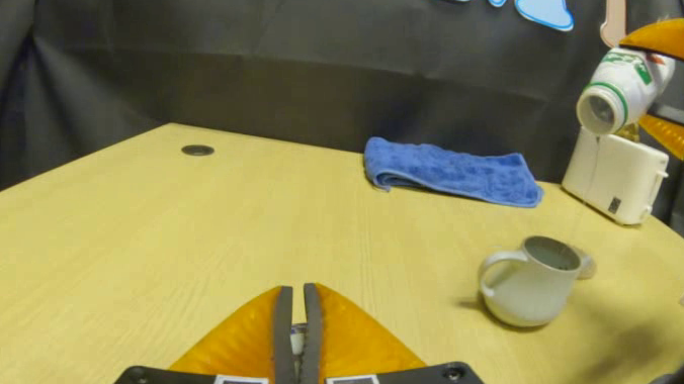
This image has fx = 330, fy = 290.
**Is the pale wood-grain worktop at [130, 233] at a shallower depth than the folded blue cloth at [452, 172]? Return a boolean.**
true

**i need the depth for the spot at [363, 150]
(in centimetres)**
approx. 67.3 cm

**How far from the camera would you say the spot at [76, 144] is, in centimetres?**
approx. 59.2 cm

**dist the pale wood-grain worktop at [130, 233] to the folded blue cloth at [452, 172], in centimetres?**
approx. 51.3 cm

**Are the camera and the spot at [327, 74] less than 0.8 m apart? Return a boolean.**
true

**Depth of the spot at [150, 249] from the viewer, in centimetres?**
approx. 26.1 cm

